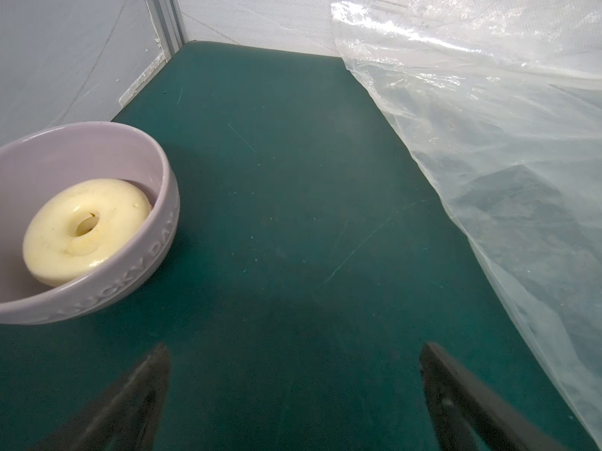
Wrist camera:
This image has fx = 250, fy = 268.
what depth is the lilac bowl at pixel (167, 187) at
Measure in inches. 5.7 inches
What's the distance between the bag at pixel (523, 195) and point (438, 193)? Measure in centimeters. 7.0 centimeters
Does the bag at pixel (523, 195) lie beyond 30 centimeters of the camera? No
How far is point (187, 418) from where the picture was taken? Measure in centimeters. 13.3 centimeters
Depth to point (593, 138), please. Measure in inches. 10.2 inches
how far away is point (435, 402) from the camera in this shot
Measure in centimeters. 9.0 centimeters
